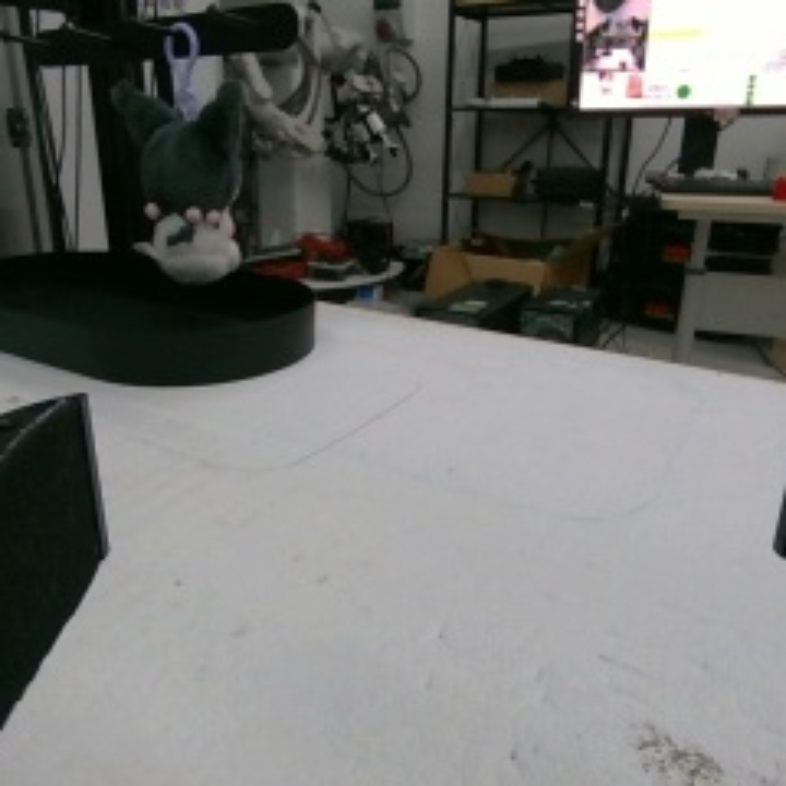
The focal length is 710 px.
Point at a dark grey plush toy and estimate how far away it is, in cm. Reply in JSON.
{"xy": [191, 149], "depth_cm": 44.5}
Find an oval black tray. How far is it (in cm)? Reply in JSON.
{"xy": [67, 299], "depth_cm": 55.9}
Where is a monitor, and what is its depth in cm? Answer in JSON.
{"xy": [774, 57], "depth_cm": 145.5}
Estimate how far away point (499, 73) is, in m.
3.024
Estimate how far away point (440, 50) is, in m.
3.216
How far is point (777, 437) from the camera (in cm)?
32.5
